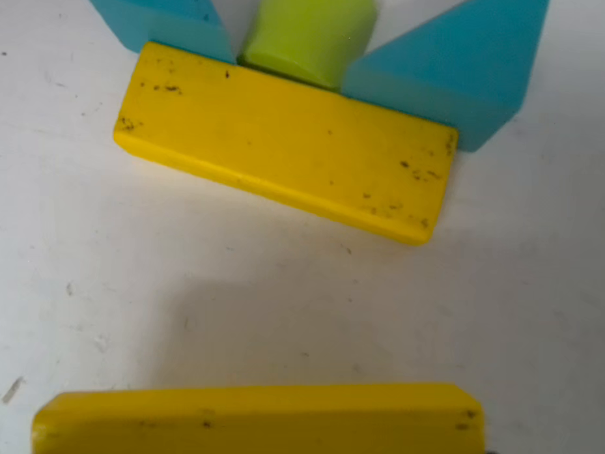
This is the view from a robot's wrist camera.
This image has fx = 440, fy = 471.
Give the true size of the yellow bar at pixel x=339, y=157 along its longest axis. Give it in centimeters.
8.9

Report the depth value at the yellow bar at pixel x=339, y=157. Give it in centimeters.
11.6

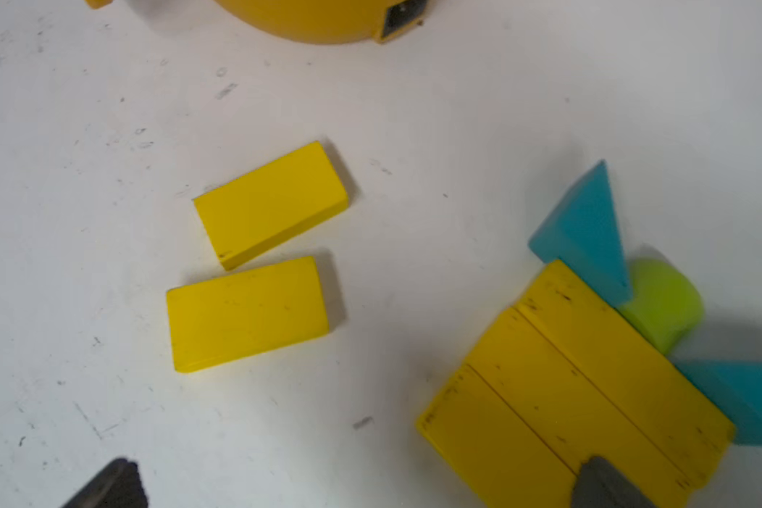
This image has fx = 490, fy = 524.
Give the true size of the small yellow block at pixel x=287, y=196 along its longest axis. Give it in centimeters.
6.0

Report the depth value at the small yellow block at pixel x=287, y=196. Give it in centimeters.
21.1

